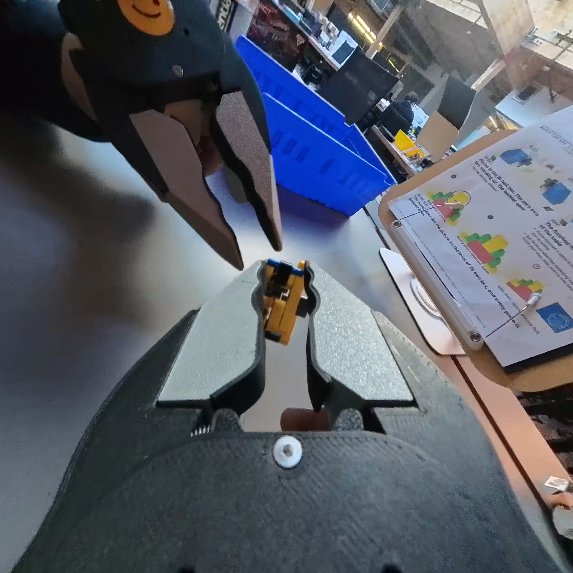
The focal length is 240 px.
**Is the spot at pixel (177, 230) at a shallower depth than the spot at pixel (276, 158)?**
yes

**Say how far the spot at pixel (252, 278) is from the spot at pixel (57, 409). Report lengths in mm.**
around 121 mm

**How far from the camera would you say the spot at pixel (160, 314) is, in mm?**
around 178 mm

**camera distance: the spot at pixel (35, 464) less than the spot at pixel (172, 352)?**
no

**i need the depth for the spot at pixel (57, 409)
Report lengths in mm.**
around 123 mm

